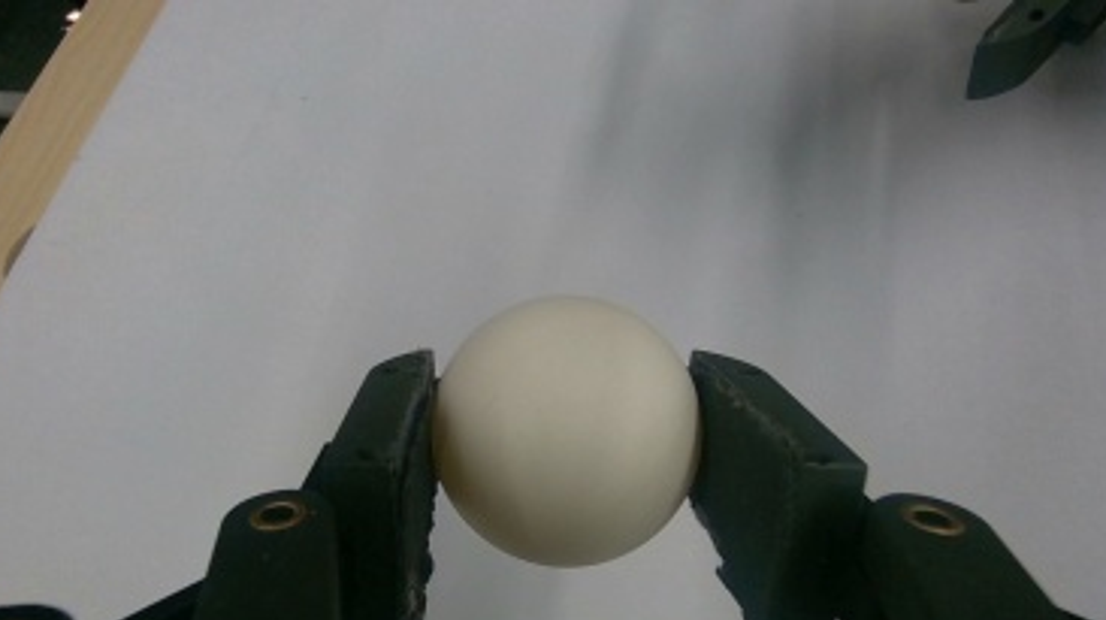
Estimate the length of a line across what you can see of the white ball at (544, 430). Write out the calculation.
True size ~ 3.4 cm
Edges: (436, 430), (699, 430)
Size in the image = 699 - 436 = 263 px
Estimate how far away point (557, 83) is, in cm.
33.4
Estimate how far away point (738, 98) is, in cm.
30.7
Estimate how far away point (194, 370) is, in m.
0.303
